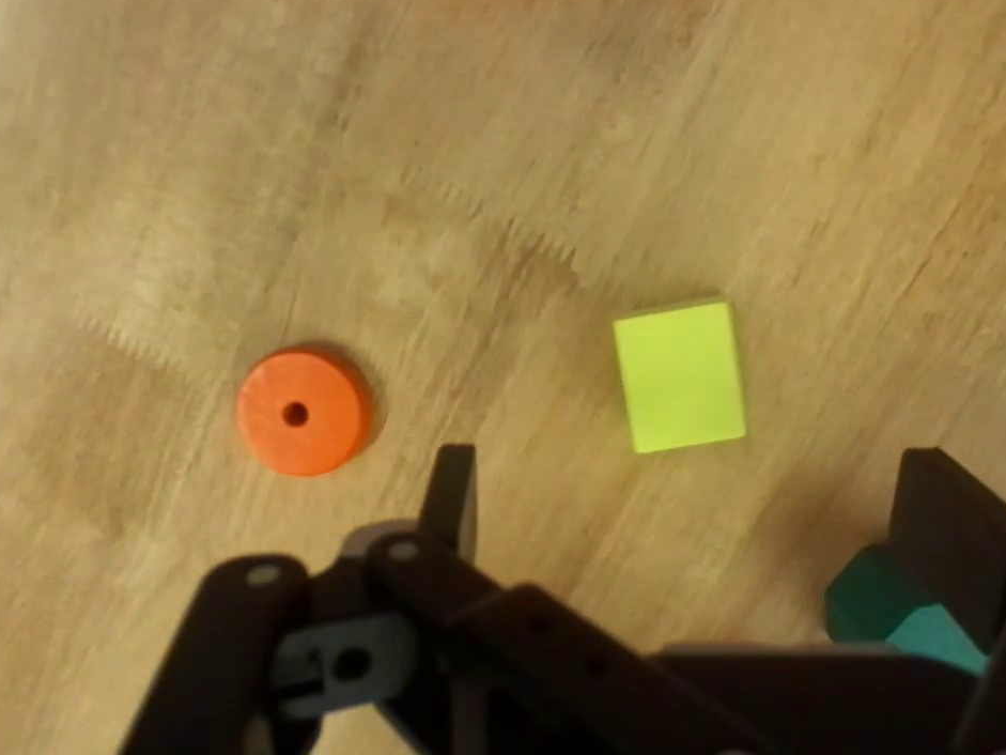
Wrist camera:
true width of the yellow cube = 1in.
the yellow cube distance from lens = 8in.
